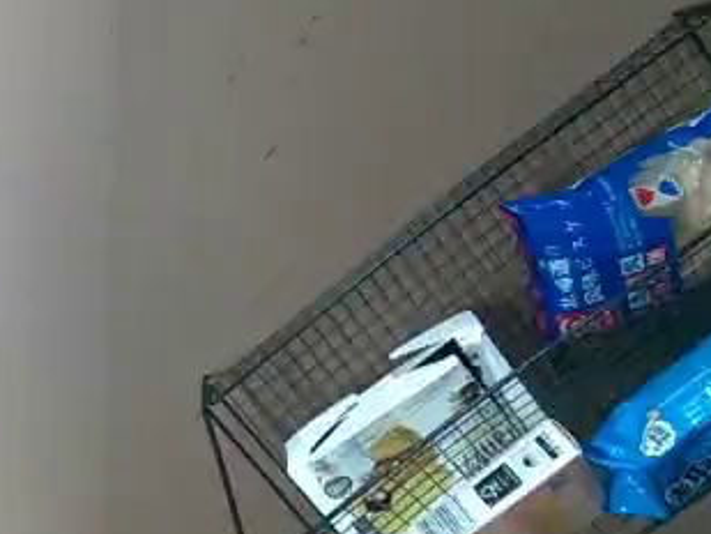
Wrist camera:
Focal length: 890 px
Query: What is the distance between the camera and the spot at (x=314, y=507)? In mm, please. Reply in plain English.
Result: Roughly 634 mm from the viewpoint.
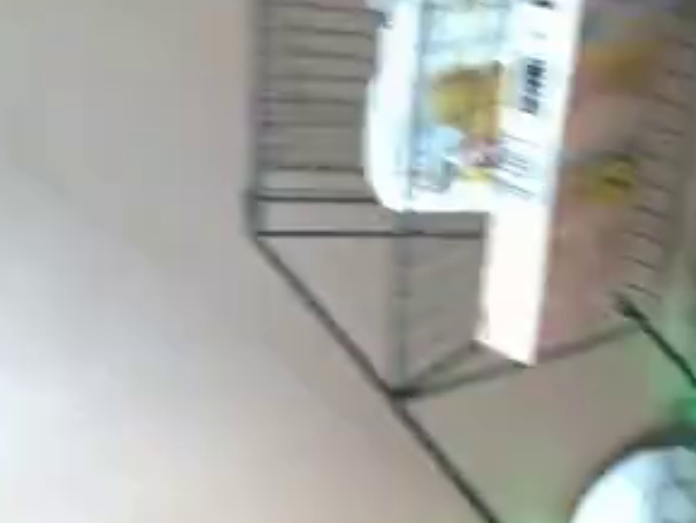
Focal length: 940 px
Query: What is the distance between the camera and the spot at (x=357, y=256)? In mm, please. Reply in plain English.
Result: Roughly 577 mm from the viewpoint.
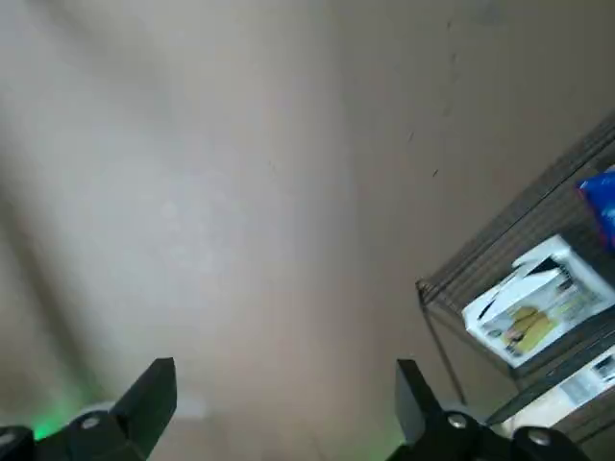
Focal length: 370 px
Query: What is the distance between the camera and the spot at (x=135, y=154)? In mm, please. Reply in plain English.
Result: Roughly 553 mm from the viewpoint.
